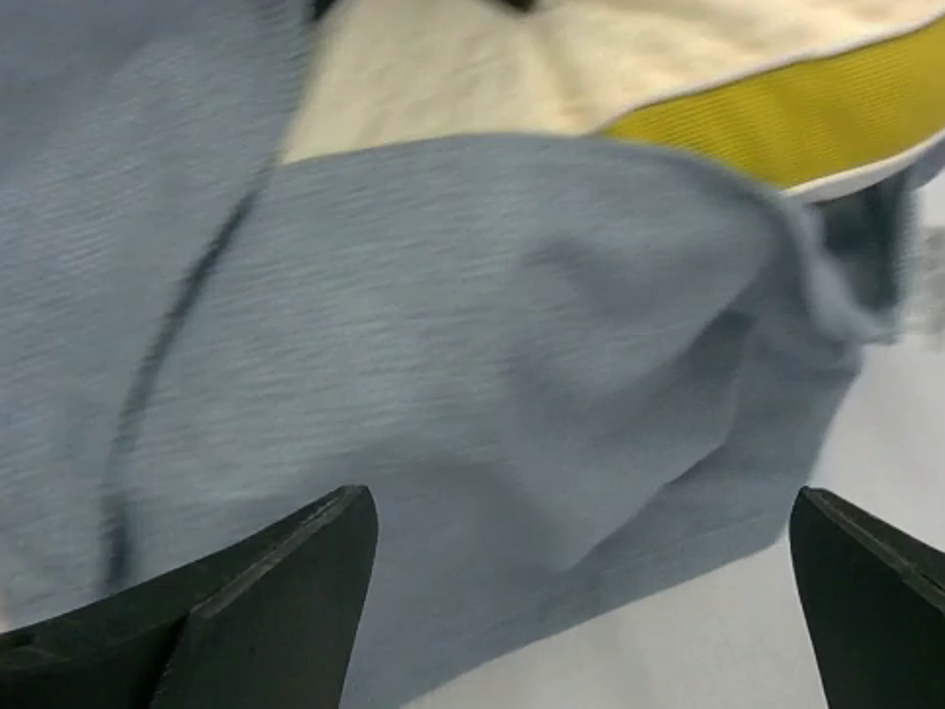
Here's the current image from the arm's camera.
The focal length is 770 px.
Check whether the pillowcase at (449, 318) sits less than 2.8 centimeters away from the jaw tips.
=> No
